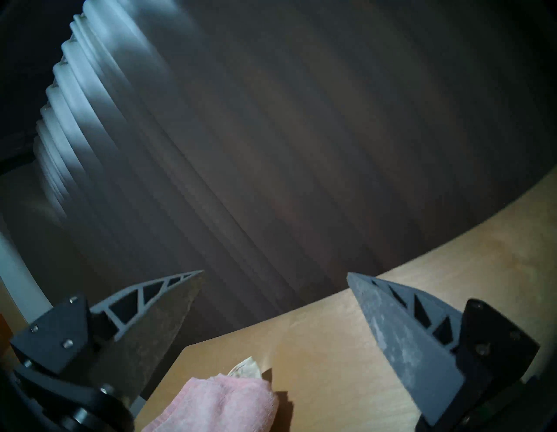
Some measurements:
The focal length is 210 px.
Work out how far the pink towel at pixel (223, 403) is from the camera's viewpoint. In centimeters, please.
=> 25.5
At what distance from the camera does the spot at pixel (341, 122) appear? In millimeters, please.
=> 767
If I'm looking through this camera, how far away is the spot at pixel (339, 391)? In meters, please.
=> 0.237
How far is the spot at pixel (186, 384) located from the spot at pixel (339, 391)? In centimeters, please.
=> 24.2
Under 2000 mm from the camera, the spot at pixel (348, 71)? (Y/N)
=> Y
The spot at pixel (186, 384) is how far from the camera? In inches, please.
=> 11.9
